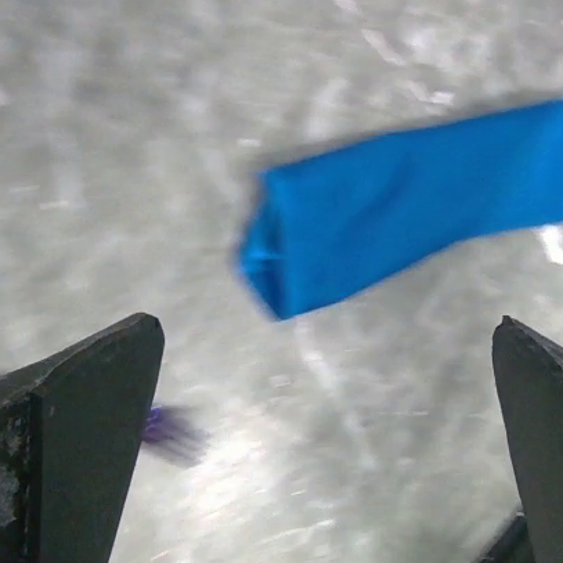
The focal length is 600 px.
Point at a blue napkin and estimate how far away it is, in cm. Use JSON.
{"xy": [381, 202], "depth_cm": 35.2}
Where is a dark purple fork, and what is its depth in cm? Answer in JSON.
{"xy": [172, 437], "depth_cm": 35.1}
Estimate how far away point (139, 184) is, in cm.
33.0
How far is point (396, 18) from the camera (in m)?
0.367
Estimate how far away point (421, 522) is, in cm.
41.4
